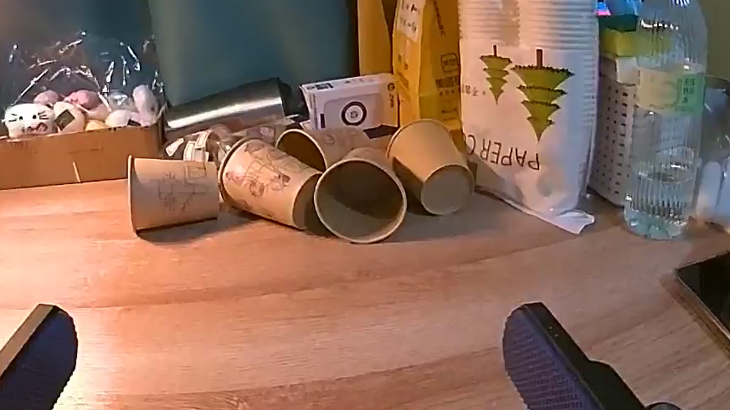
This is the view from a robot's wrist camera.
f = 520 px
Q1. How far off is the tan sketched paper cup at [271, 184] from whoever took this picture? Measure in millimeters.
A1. about 449 mm

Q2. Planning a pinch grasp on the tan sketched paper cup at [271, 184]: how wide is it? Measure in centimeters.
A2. about 6.1 cm

